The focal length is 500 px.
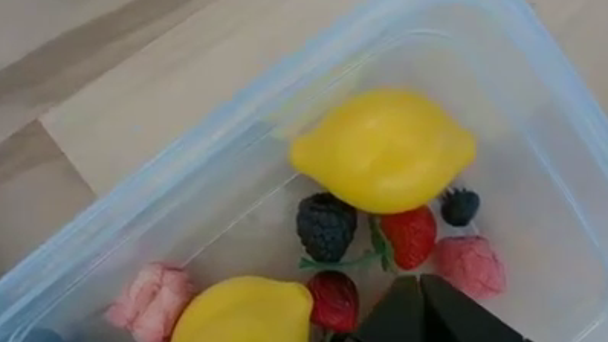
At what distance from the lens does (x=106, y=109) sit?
0.643ft

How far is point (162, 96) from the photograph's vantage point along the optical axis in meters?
0.197

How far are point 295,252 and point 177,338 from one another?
0.180ft

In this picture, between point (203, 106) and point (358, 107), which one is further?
point (203, 106)

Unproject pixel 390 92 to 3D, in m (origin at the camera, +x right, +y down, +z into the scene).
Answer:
(0.030, -0.026, 0.168)

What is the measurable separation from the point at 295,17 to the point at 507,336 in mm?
156

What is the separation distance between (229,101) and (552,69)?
0.120 meters

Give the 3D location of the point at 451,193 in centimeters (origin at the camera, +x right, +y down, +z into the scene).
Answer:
(6.0, 0.9, 19.5)

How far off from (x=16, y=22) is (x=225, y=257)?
11.4cm

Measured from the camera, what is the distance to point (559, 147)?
0.663 ft

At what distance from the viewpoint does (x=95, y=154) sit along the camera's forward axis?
0.196 m

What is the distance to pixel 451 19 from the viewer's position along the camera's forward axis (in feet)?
0.654

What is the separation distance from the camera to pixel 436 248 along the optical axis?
0.632ft

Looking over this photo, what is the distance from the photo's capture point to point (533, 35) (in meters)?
0.115

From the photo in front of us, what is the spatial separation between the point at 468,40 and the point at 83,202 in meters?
0.164

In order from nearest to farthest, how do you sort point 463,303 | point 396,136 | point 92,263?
point 463,303, point 396,136, point 92,263

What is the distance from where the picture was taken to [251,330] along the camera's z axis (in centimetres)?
16.3

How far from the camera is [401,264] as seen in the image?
0.186m

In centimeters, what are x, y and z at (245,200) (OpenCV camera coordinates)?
(-2.2, 1.2, 19.7)

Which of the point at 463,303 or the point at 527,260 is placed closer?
the point at 463,303

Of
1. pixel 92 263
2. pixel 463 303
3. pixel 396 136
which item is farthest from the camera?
pixel 92 263

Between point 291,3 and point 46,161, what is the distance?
109mm

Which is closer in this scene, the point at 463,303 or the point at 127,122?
the point at 463,303
